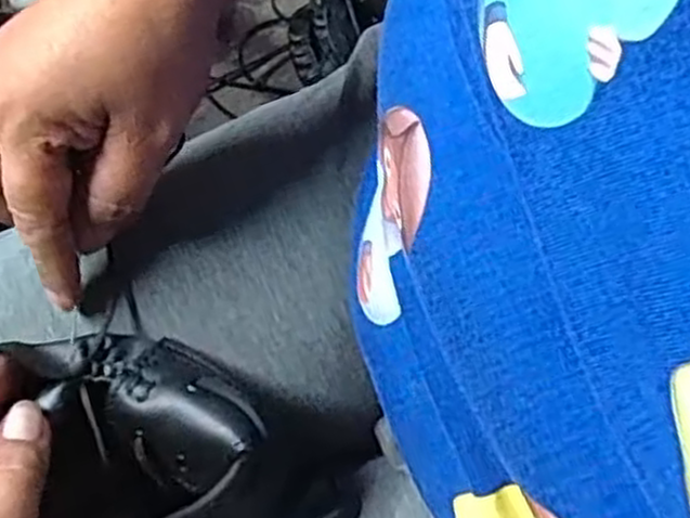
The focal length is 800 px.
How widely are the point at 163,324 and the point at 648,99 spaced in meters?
0.21

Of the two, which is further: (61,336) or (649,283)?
(61,336)

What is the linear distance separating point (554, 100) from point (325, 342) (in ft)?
0.60

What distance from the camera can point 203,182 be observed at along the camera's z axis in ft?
1.08

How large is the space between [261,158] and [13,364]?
4.98 inches

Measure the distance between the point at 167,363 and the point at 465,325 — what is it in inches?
5.02

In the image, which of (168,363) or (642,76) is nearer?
(642,76)

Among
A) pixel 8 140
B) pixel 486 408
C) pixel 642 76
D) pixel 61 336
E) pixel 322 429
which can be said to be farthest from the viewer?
pixel 322 429

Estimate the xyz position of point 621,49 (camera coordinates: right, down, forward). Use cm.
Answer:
(4.9, -3.8, 14.6)

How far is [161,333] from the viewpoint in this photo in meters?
0.31

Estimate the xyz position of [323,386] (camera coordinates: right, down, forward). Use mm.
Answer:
(-10, 49, 328)

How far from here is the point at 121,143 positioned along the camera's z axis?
259 millimetres

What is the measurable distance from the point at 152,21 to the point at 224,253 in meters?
0.10

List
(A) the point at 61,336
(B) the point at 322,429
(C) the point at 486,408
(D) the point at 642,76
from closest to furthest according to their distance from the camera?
1. (D) the point at 642,76
2. (C) the point at 486,408
3. (A) the point at 61,336
4. (B) the point at 322,429

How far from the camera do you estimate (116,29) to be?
9.51 inches

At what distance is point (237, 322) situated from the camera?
1.027 feet

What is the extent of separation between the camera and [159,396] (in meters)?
0.29

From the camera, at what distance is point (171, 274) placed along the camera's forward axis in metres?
0.31

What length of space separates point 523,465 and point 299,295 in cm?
12.5

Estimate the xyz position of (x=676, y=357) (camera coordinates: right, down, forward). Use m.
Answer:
(0.057, 0.016, 0.150)

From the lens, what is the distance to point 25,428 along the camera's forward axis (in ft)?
0.89

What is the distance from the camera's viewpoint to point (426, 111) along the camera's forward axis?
0.729ft
